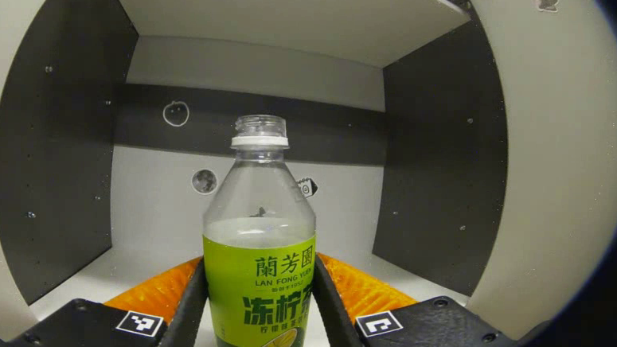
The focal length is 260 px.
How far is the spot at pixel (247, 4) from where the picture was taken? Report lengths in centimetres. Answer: 25.6 centimetres
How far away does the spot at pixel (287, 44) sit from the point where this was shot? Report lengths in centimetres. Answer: 36.7 centimetres
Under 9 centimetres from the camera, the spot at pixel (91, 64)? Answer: no
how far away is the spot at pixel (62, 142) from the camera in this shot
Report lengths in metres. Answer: 0.157 metres
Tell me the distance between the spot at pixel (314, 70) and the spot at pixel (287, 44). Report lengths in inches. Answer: 2.6 inches
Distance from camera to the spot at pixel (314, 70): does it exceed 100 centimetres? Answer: no
